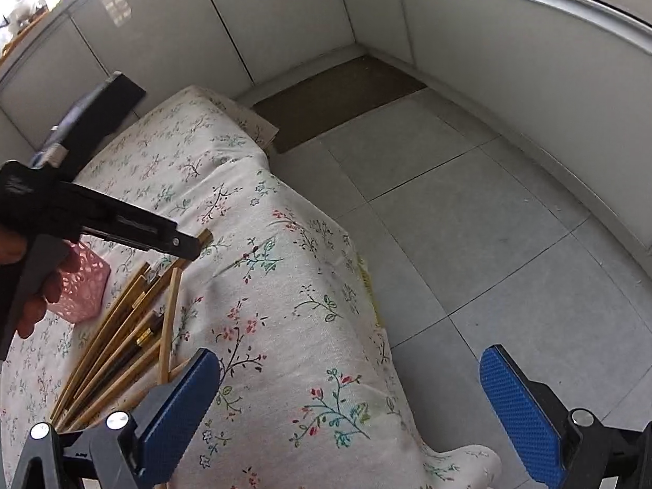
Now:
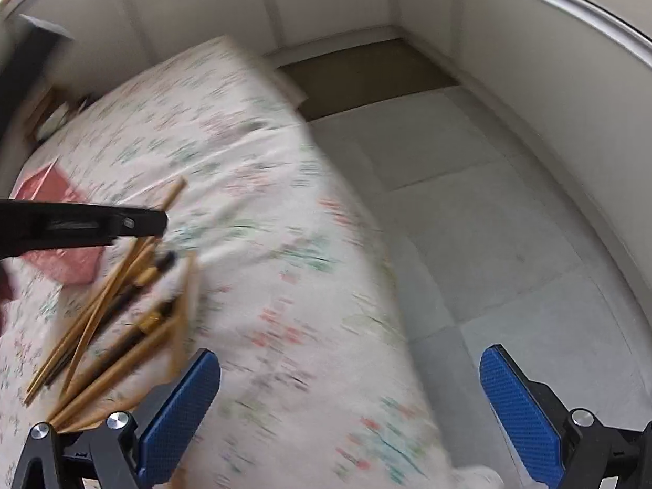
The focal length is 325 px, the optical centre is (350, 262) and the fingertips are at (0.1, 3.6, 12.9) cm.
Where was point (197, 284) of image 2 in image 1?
[179, 299]
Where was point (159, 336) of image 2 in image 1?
[154, 347]
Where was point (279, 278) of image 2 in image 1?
[239, 282]
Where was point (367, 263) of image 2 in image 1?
[313, 258]
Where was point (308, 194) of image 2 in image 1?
[261, 210]
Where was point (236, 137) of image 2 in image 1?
[206, 173]
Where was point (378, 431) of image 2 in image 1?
[325, 399]
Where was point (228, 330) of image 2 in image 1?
[203, 331]
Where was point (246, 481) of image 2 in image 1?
[223, 458]
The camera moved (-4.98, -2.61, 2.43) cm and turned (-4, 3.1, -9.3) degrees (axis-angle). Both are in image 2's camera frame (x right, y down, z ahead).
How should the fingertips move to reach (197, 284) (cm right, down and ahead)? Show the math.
Same point in image 1: (179, 299)
Lens distortion: too large to triangulate
Depth ≈ 21.2 cm
Right of the camera ≈ -10.9 cm
Down from the camera ≈ 1.6 cm
Offset = (right, down, depth) - fingertips = (-10.9, 1.6, 21.2) - (0.1, 3.6, 12.9) = (-11.0, -2.0, 8.3) cm
Between the fingers? no
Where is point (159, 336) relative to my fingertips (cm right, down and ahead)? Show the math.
Same point in image 1: (154, 347)
Lens distortion: significant, but it mostly cancels in the depth
Without the rotation = (154, 347) rotated by (4, -3.1, 9.3) degrees = (122, 291)
Shift in y = 291 - 336 = -45 px
Pixels from centre = 291 - 262 = 29 px
Depth = (focal length * move down - pixels from centre * move ahead) / shift = (325 * (-2.61) - 29 * 2.43) / (-45) = (-848.25 - 70.47) / (-45) = -918.72 / (-45) = 20.4 cm
Right of the camera ≈ -14.1 cm
Down from the camera ≈ 5.4 cm
Offset = (right, down, depth) - fingertips = (-14.1, 5.4, 20.4) - (0.1, 3.6, 12.9) = (-14.2, 1.8, 7.5) cm
Between the fingers? no
